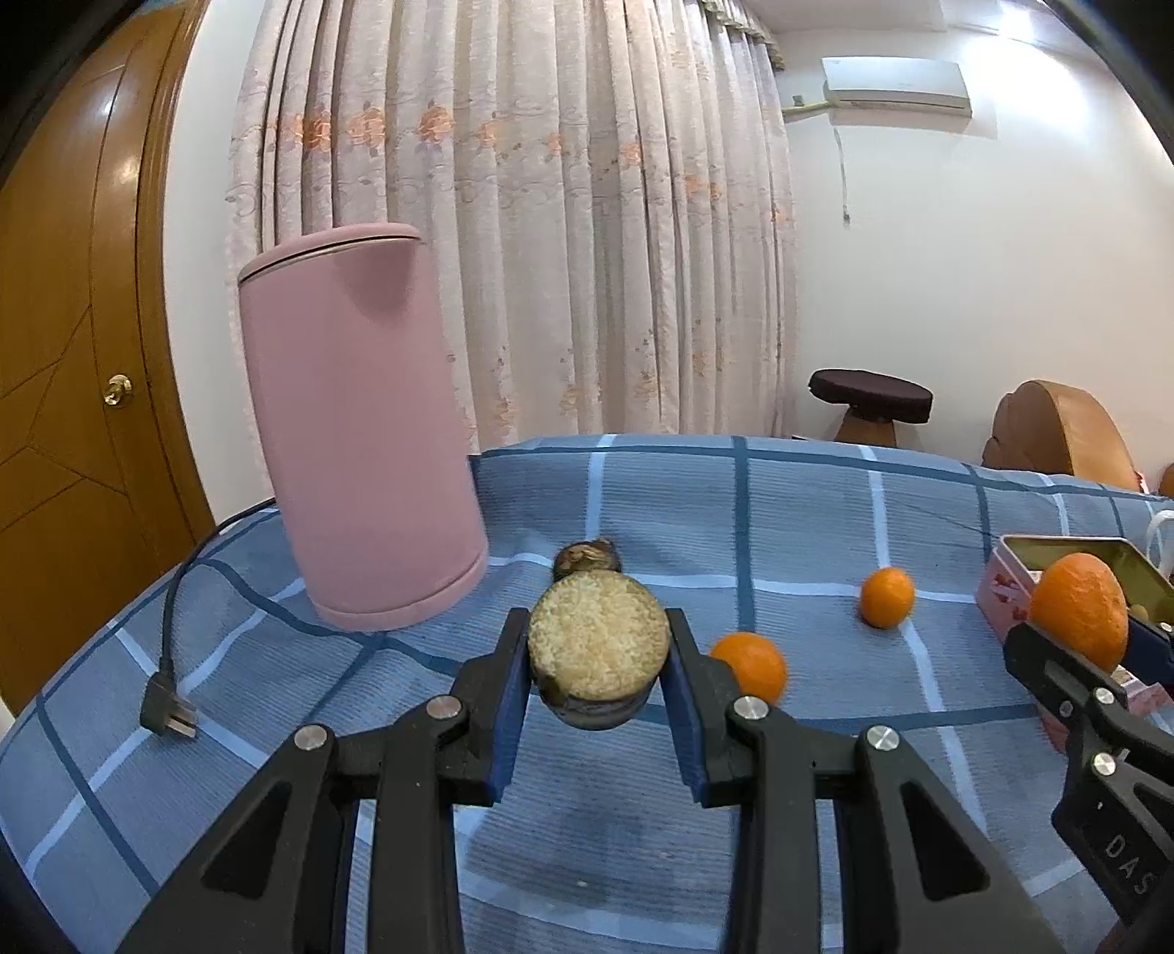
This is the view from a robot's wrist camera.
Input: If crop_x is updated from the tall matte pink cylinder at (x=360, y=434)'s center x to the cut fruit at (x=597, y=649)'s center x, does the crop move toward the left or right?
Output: right
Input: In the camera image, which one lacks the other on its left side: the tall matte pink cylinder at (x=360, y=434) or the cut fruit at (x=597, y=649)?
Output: the tall matte pink cylinder
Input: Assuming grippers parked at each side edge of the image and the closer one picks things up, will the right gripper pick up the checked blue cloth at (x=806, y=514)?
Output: yes
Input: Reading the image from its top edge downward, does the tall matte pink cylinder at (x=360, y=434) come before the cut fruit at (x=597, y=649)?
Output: yes
